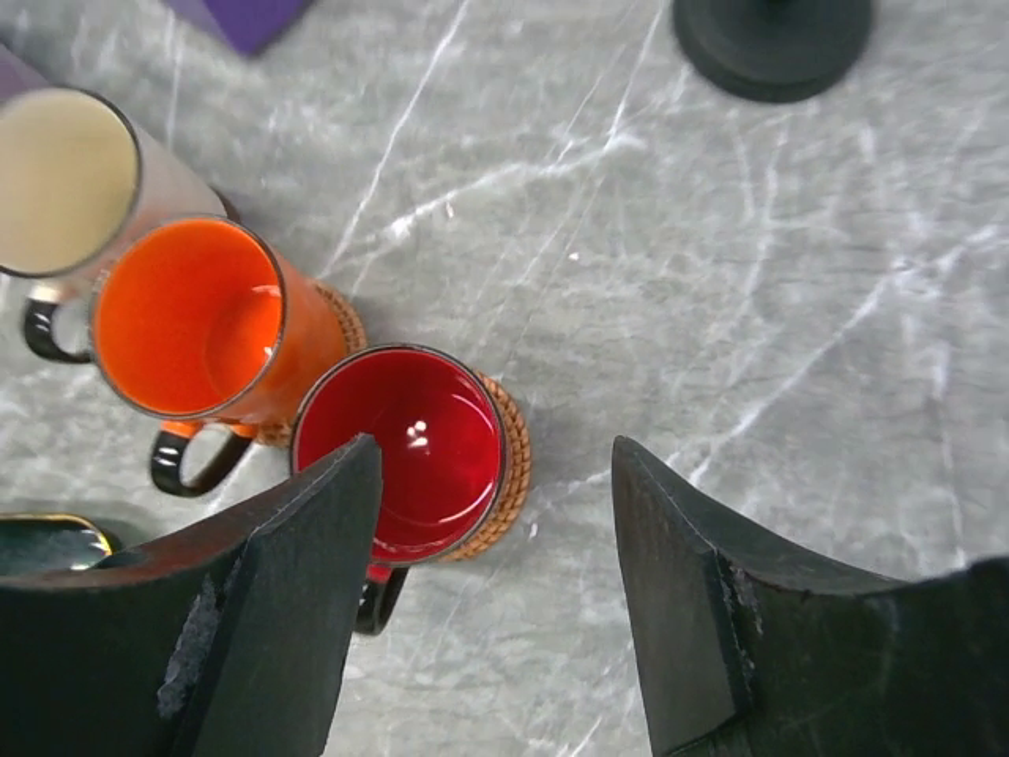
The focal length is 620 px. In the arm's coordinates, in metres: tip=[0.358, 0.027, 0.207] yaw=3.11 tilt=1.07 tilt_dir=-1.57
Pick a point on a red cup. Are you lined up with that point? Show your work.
Red cup: at (429, 410)
Spot straight below the gripper: (532, 478)
Error right in the image: about -0.053 m
Error up in the image: about 0.034 m
Image right, in the arm's axes = (cos(yaw), sin(yaw)) = (cos(3.11), sin(3.11)) = (-1.000, 0.032)
Image up, in the arm's axes = (-sin(yaw), cos(yaw)) = (-0.032, -1.000)
Move = error right * image right + error up * image up = -0.053 * (-1.000, 0.032) + 0.034 * (-0.032, -1.000) = (0.052, -0.036) m
Target = tip + move = (0.358, 0.027) + (0.052, -0.036) = (0.410, -0.009) m
Length of the move = sqrt(0.052^2 + (-0.036)^2) = 0.063 m
Lined up (within 0.02 m)? 0.063 >= 0.02, so no
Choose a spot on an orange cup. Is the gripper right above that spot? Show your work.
Orange cup: at (212, 331)
Spot straight below the gripper: (532, 478)
Error right in the image: about -0.175 m
Error up in the image: about 0.079 m
Image right, in the arm's axes = (cos(yaw), sin(yaw)) = (cos(3.11), sin(3.11)) = (-1.000, 0.032)
Image up, in the arm's axes = (-sin(yaw), cos(yaw)) = (-0.032, -1.000)
Move = error right * image right + error up * image up = -0.175 * (-1.000, 0.032) + 0.079 * (-0.032, -1.000) = (0.172, -0.085) m
Target = tip + move = (0.358, 0.027) + (0.172, -0.085) = (0.530, -0.058) m
Length of the move = sqrt(0.172^2 + (-0.085)^2) = 0.192 m
Lined up (within 0.02 m)? 0.192 >= 0.02, so no
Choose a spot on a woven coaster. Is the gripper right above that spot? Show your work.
Woven coaster: at (275, 434)
Spot straight below the gripper: (532, 478)
Error right in the image: about -0.139 m
Error up in the image: about 0.024 m
Image right, in the arm's axes = (cos(yaw), sin(yaw)) = (cos(3.11), sin(3.11)) = (-1.000, 0.032)
Image up, in the arm's axes = (-sin(yaw), cos(yaw)) = (-0.032, -1.000)
Move = error right * image right + error up * image up = -0.139 * (-1.000, 0.032) + 0.024 * (-0.032, -1.000) = (0.138, -0.028) m
Target = tip + move = (0.358, 0.027) + (0.138, -0.028) = (0.496, -0.001) m
Length of the move = sqrt(0.138^2 + (-0.028)^2) = 0.141 m
Lined up (within 0.02 m)? 0.141 >= 0.02, so no
